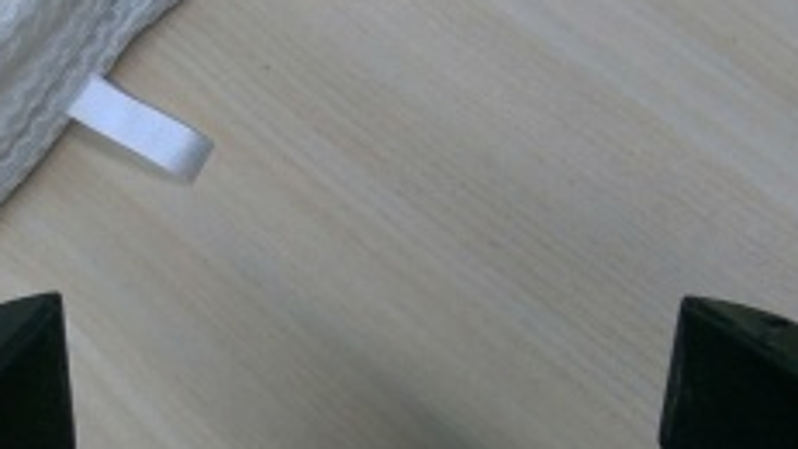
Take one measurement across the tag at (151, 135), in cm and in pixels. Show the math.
Actual size: about 3.3 cm
Edges: (80, 94), (203, 165)
Size in pixels = sqrt((203 - 80)^2 + (165 - 94)^2) = 142 px
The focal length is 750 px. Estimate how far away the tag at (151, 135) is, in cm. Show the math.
Depth = focal length * actual size / size in pixels = 750 * 3.3 / 142 = 17.4 cm
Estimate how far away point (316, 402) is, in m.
0.157
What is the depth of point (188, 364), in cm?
16.2
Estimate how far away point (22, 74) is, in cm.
16.2
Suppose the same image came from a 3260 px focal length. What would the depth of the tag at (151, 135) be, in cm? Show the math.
Depth = focal length * actual size / size in pixels = 3260 * 3.3 / 142 = 75.8 cm
